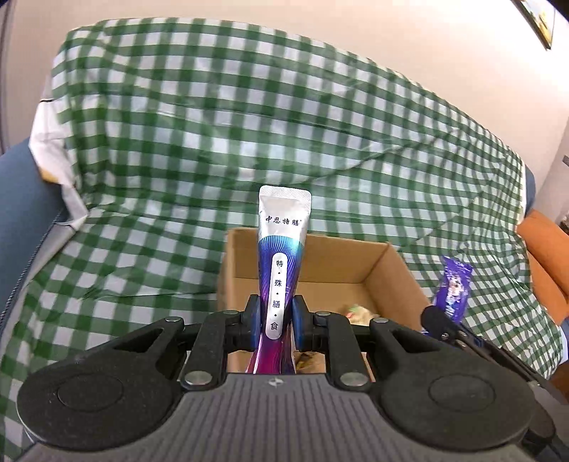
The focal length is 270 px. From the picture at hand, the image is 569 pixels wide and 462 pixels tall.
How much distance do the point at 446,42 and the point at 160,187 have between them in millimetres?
965

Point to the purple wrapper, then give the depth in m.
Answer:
[452,287], 0.166 m

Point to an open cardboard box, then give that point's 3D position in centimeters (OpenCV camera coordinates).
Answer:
(388, 274), at (19.5, 6.4, 43.5)

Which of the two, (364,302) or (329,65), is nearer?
(364,302)

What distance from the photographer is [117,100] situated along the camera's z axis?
15.77 inches

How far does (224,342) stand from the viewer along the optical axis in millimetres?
79

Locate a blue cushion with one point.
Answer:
[21, 226]

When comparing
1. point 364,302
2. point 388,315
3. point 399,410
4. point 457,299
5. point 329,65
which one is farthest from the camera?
point 329,65

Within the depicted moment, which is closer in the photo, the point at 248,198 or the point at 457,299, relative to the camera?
the point at 457,299

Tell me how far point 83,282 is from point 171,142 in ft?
1.025

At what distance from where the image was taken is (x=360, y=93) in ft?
1.803

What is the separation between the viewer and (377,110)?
1.885 ft

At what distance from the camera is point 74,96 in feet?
1.150

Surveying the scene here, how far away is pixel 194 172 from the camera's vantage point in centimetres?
52.3

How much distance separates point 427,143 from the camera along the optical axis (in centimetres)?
63.3

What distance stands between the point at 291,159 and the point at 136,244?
1.205ft

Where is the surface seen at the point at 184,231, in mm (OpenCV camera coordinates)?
(-189, -12, 513)

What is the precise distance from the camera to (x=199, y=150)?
0.496 m

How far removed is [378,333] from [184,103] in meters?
0.549

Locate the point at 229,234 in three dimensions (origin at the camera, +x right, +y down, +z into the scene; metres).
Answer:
(-0.065, -0.005, 0.352)

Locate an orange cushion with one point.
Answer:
(543, 255)
